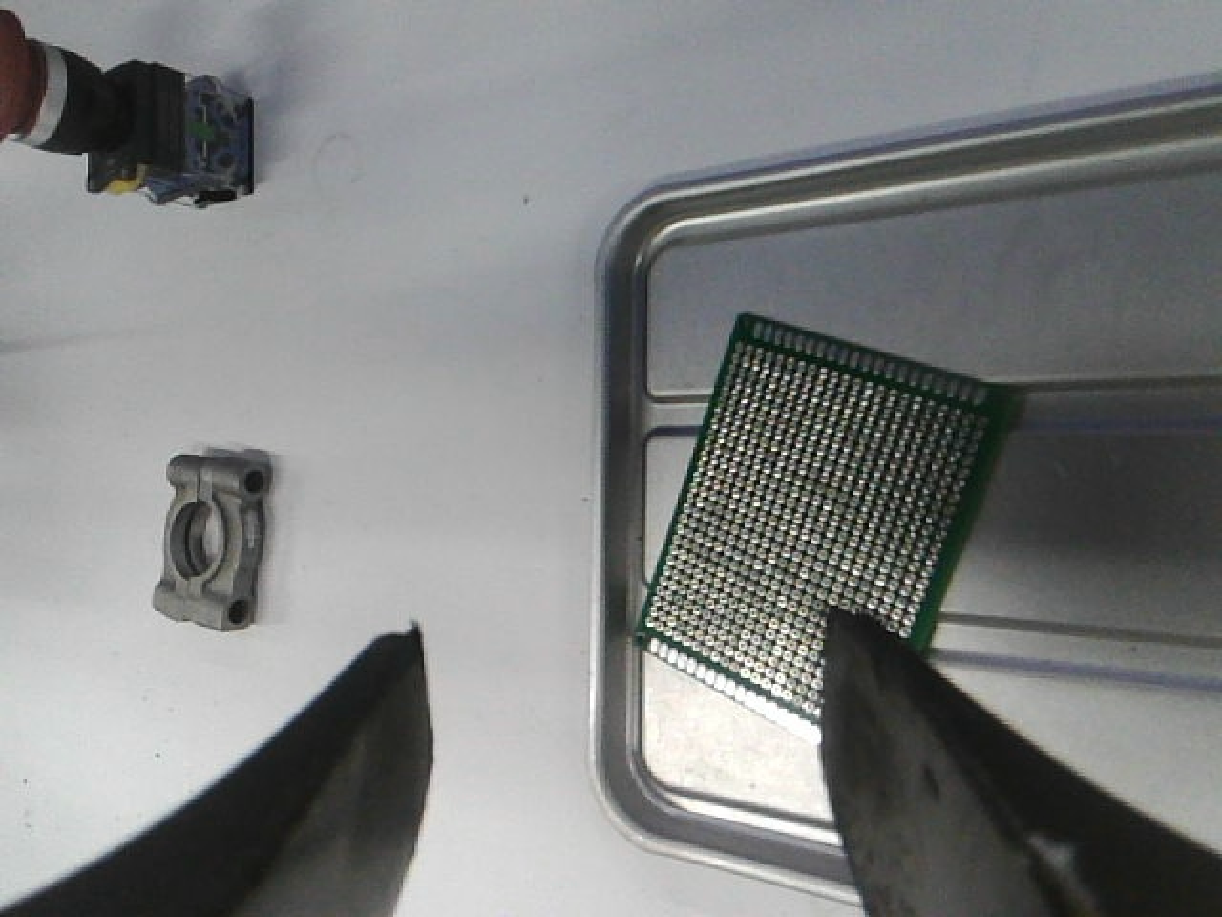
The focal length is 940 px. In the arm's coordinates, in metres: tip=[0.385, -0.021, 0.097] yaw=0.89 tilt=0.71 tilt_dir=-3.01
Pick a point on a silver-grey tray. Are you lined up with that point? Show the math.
Silver-grey tray: at (621, 383)
Spot straight below the gripper: (865, 629)
Error right in the picture ≈ -0.054 m
Error up in the picture ≈ 0.055 m
Picture right, in the arm's axes = (cos(yaw), sin(yaw)) = (cos(0.89), sin(0.89)) = (0.629, 0.777)
Picture up, in the arm's axes = (-sin(yaw), cos(yaw)) = (-0.777, 0.629)
Move = error right · picture right + error up · picture up = -0.054 · (0.629, 0.777) + 0.055 · (-0.777, 0.629) = (-0.077, -0.007) m
Target = tip + move = (0.385, -0.021) + (-0.077, -0.007) = (0.308, -0.028) m
Length of the move = √((-0.077)² + (-0.007)²) = 0.077 m
Lined up (within 0.02 m)? 0.077 ≥ 0.02, so no
